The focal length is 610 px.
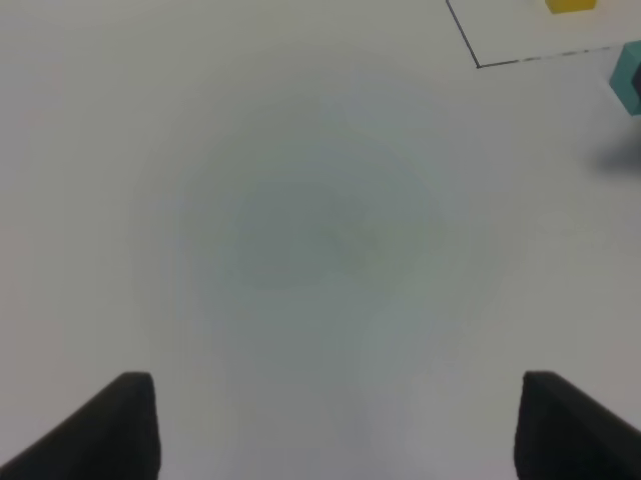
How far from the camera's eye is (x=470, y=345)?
0.372 metres

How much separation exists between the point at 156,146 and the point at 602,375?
13.55 inches

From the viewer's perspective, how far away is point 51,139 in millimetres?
465

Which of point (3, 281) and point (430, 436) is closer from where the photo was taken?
point (430, 436)

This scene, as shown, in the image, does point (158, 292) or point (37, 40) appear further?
point (37, 40)

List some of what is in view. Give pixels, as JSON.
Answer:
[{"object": "teal block", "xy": [627, 79]}]

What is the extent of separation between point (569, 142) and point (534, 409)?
1.349ft

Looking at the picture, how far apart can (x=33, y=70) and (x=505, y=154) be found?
0.390 m

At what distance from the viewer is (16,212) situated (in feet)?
1.397

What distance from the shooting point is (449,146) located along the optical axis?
1.530 ft

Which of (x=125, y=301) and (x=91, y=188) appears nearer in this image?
(x=125, y=301)

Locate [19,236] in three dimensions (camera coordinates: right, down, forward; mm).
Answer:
(-207, -5, 414)

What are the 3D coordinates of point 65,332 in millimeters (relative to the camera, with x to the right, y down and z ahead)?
(-159, 54, 373)

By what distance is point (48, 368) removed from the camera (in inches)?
14.14

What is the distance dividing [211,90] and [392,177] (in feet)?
0.555

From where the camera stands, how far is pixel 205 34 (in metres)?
0.539

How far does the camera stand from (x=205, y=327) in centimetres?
37.7

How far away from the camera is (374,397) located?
13.88 inches
